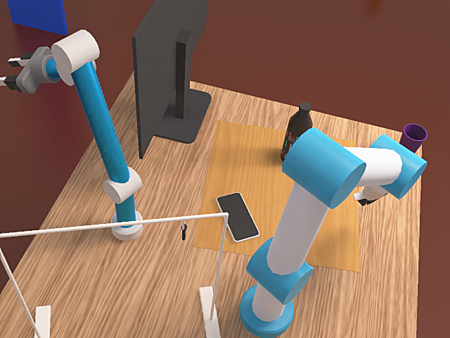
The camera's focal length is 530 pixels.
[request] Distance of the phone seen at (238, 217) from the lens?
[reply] 4.4 ft
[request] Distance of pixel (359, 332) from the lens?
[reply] 3.9 ft
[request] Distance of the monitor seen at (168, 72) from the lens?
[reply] 4.4 ft
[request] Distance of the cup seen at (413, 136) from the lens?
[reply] 5.0 ft
